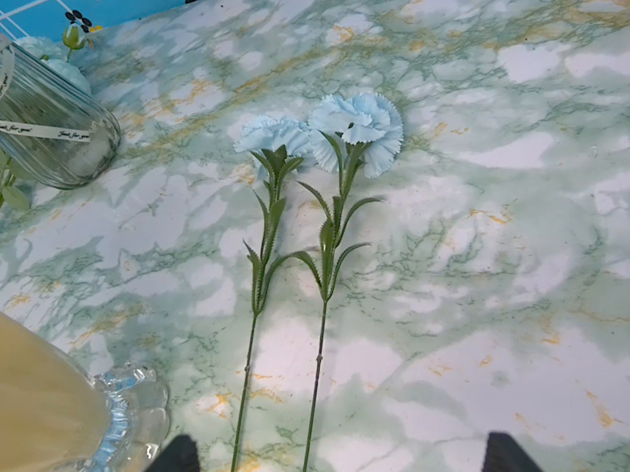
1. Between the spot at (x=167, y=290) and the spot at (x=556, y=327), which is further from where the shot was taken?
spot at (x=167, y=290)
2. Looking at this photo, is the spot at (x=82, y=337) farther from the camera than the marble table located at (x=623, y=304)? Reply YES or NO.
YES
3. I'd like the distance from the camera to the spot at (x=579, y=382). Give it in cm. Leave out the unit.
23.2
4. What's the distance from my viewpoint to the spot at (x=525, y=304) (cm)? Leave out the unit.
26.0
